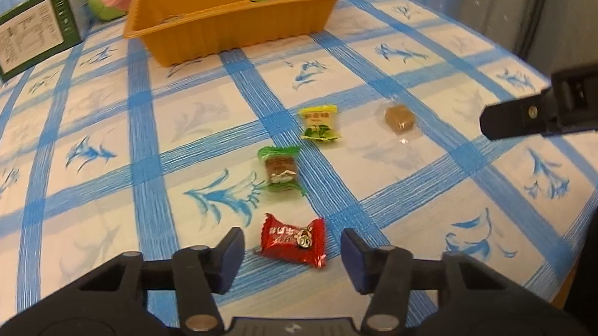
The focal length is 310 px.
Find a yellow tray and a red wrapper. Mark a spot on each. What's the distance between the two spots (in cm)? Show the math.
Yellow tray: pixel (205, 26), depth ≈ 30.8 cm
Red wrapper: pixel (283, 242), depth ≈ 16.4 cm
Offset across the image ≈ 21.0 cm
Depth offset = 30.8 - 16.4 = 14.4 cm
Straight-line distance = sqrt(offset across the image^2 + depth offset^2) = sqrt(21.0^2 + 14.4^2) = 25.5 cm
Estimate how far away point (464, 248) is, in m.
0.168
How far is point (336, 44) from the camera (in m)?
0.354
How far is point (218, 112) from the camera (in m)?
0.274
